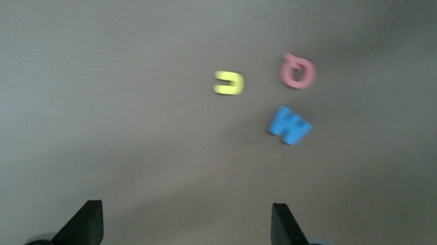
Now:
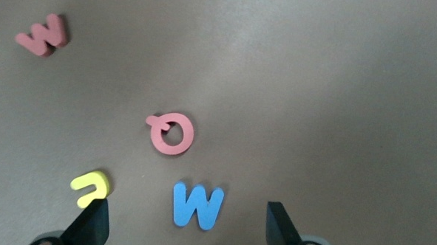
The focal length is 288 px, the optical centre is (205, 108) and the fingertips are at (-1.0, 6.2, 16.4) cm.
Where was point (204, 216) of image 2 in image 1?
[291, 135]
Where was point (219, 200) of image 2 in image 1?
[307, 130]
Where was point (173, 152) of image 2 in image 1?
[291, 84]
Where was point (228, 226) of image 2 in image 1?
[304, 148]
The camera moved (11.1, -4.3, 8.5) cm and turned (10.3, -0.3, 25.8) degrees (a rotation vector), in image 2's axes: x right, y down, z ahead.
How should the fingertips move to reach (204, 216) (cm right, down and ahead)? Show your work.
Same point in image 1: (291, 135)
Lens distortion: small
Without the rotation = (291, 135) rotated by (-10.3, 0.3, -25.8) degrees = (309, 145)
Disparity in x = 309 - 204 = 105 px
Pixels from centre = 309 - 205 = 104 px
Depth = (focal length * move right - pixels from centre * move ahead) / disparity = (288 * 11.1 - 104 * 8.5) / 105 = (3196.8 - 884) / 105 = 2312.8 / 105 = 22.0 cm
Right of the camera = (x - centre x) * depth / focal length = (204 - 205) * 22.0 / 288 = -0.1 cm
Down from the camera = (y - centre y) * depth / focal length = (216 - 108) * 22.0 / 288 = 8.2 cm
Offset = (right, down, depth) - fingertips = (-0.1, 8.2, 22.0) - (-1.0, 6.2, 16.4) = (0.9, 2.0, 5.6) cm
Would the fingertips close on that exact spot? no
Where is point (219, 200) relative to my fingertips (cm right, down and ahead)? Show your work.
Same point in image 1: (307, 130)
Lens distortion: small
Without the rotation = (307, 130) rotated by (-10.3, 0.3, -25.8) degrees = (321, 133)
Disparity in x = 321 - 219 = 102 px
Pixels from centre = 321 - 205 = 116 px
Depth = (focal length * move right - pixels from centre * move ahead) / disparity = (288 * 11.1 - 116 * 8.5) / 102 = (3196.8 - 986) / 102 = 2210.8 / 102 = 21.7 cm
Right of the camera = (x - centre x) * depth / focal length = (219 - 205) * 21.7 / 288 = 1.1 cm
Down from the camera = (y - centre y) * depth / focal length = (200 - 108) * 21.7 / 288 = 6.9 cm
Offset = (right, down, depth) - fingertips = (1.1, 6.9, 21.7) - (-1.0, 6.2, 16.4) = (2.1, 0.7, 5.3) cm
Would the fingertips close on that exact spot? no
